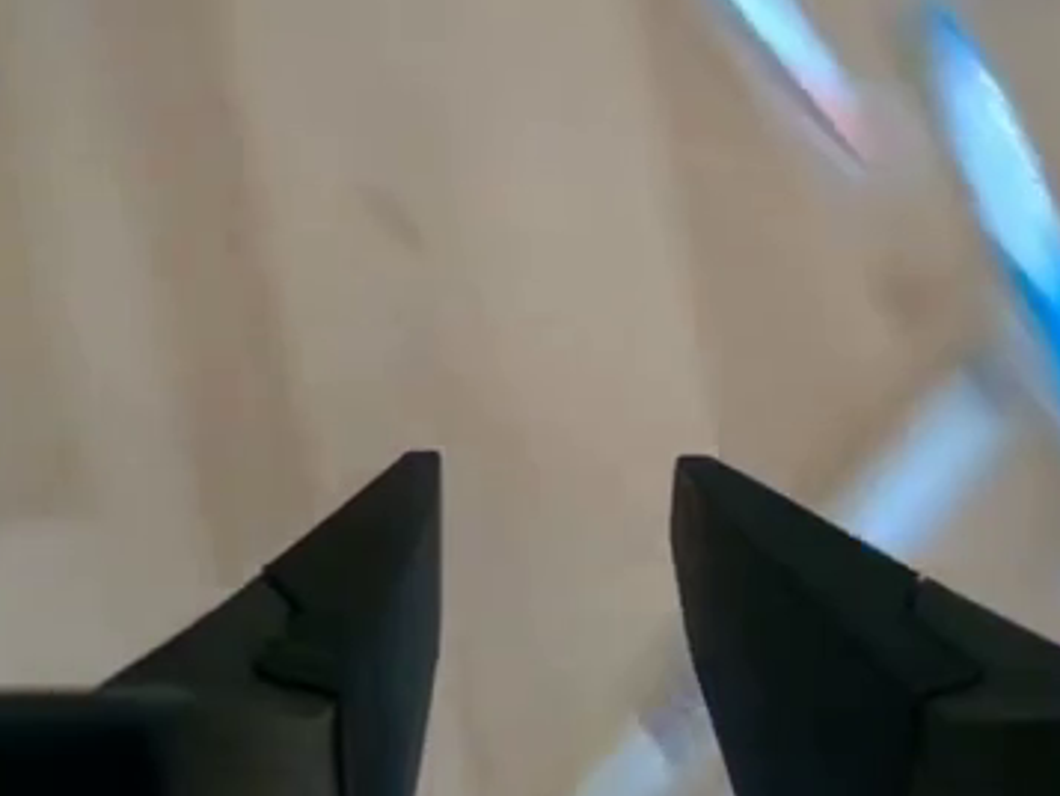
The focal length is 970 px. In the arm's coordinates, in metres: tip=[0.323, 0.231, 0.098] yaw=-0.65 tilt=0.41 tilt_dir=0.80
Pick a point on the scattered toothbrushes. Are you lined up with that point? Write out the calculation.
Scattered toothbrushes: pixel (1031, 250)
Spot straight below the gripper: (497, 440)
Offset right in the picture ~ 0.128 m
Offset up in the picture ~ 0.045 m
Picture right, in the arm's axes = (cos(yaw), sin(yaw)) = (cos(-0.65), sin(-0.65)) = (0.796, -0.605)
Picture up, in the arm's axes = (-sin(yaw), cos(yaw)) = (0.605, 0.796)
Move = offset right * picture right + offset up * picture up = 0.128 * (0.796, -0.605) + 0.045 * (0.605, 0.796) = (0.129, -0.042) m
Target = tip + move = (0.323, 0.231) + (0.129, -0.042) = (0.452, 0.189) m
Length of the move = sqrt(0.129**2 + (-0.042)**2) = 0.136 m
Lined up (within 0.02 m)? 0.136 >= 0.02, so no
